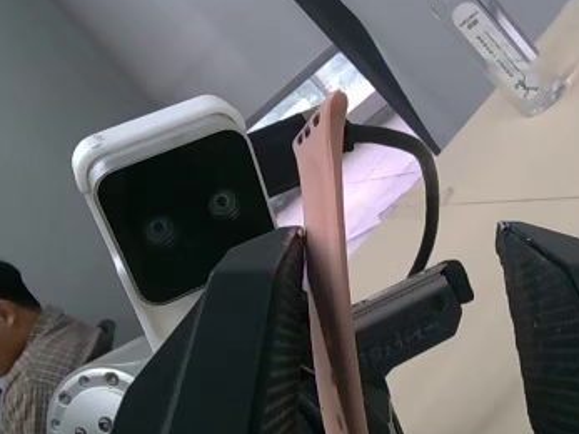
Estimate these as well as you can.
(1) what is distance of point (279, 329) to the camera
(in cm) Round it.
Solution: approximately 7 cm
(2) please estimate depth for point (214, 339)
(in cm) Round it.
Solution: approximately 7 cm
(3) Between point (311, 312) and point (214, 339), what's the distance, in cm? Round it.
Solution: approximately 4 cm
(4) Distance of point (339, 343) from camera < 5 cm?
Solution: no
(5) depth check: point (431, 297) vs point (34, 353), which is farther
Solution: point (34, 353)
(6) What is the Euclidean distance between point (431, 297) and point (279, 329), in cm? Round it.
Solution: approximately 11 cm
